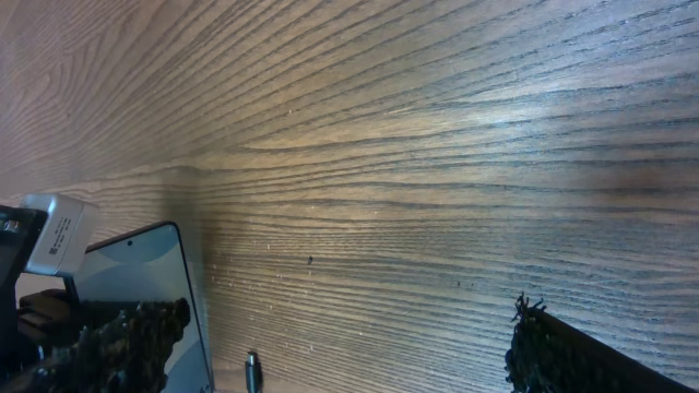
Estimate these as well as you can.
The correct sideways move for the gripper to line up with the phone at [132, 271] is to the left.
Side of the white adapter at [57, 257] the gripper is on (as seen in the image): right
